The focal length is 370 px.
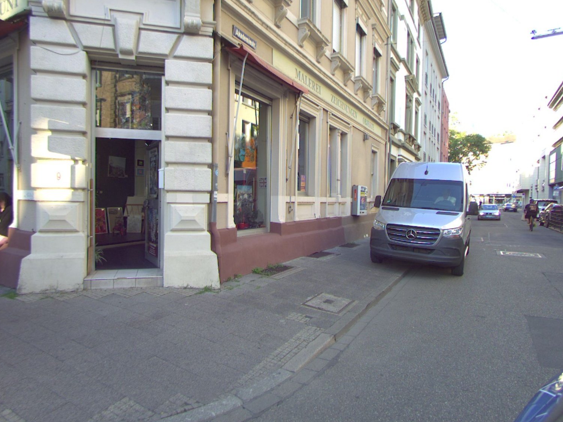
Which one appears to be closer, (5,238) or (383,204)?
(5,238)

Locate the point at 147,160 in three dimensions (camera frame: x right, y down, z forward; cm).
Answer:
(-252, -92, 680)

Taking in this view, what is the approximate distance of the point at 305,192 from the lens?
10347 mm

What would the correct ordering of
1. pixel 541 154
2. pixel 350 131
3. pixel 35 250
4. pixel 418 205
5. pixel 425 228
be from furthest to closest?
pixel 541 154
pixel 350 131
pixel 418 205
pixel 425 228
pixel 35 250

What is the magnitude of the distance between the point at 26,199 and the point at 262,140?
4.97m

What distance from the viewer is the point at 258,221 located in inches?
339

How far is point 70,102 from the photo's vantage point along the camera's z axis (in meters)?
5.28

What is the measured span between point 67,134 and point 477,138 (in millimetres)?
63891

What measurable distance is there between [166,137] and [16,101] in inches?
93.5

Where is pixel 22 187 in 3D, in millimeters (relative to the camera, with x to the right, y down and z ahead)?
(-4056, -357, 5535)

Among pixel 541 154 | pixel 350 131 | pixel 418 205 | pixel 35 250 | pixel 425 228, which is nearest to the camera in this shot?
pixel 35 250

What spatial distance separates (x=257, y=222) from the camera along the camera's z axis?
8609 mm

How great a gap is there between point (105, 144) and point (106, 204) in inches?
66.2

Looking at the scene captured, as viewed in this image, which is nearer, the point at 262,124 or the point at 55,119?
the point at 55,119

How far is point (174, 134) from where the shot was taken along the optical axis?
5721 millimetres

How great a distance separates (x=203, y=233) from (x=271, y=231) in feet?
9.09

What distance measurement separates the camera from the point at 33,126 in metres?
5.08

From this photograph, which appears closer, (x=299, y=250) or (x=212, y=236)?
(x=212, y=236)

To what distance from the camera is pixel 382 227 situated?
8.86 metres

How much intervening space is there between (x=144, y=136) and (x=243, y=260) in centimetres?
271

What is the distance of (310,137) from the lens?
10380 mm

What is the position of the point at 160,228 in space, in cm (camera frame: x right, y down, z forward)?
(-203, 29, 610)

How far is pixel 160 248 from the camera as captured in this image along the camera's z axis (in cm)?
613
